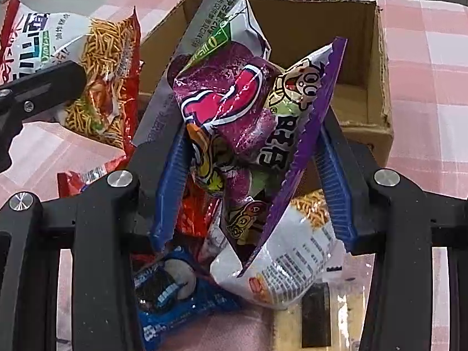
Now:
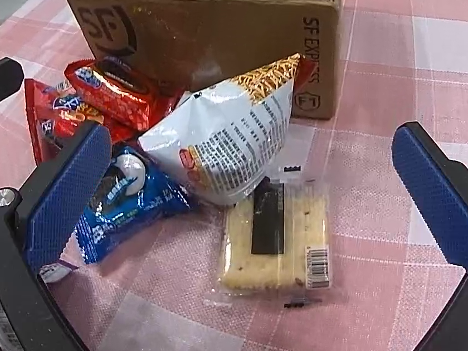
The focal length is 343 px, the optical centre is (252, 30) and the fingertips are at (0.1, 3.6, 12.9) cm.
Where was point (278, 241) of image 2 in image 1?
[326, 335]
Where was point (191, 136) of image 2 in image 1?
[256, 262]
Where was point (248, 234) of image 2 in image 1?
[298, 331]
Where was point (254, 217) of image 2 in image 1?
[303, 316]
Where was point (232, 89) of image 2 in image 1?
[292, 215]
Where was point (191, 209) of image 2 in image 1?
[239, 308]
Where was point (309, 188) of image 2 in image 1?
[350, 286]
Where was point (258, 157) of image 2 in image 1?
[314, 274]
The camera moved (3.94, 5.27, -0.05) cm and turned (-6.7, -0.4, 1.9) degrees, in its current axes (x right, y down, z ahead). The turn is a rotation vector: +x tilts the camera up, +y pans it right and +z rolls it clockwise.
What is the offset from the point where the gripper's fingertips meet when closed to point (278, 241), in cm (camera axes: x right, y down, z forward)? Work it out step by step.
In image 1: (326, 335)
Lens distortion: too large to triangulate
Depth: about 17.4 cm
Right of the camera: about 1.6 cm
Down from the camera: about 12.4 cm
Offset = (right, down, depth) - fingertips = (1.6, 12.4, 17.4) - (0.1, 3.6, 12.9) = (1.5, 8.8, 4.5) cm
Between the fingers? no
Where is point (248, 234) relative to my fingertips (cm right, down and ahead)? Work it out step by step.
In image 1: (298, 331)
Lens distortion: too large to triangulate
Depth: about 17.9 cm
Right of the camera: about -0.2 cm
Down from the camera: about 12.2 cm
Offset = (right, down, depth) - fingertips = (-0.2, 12.2, 17.9) - (0.1, 3.6, 12.9) = (-0.3, 8.6, 5.0) cm
Between the fingers? no
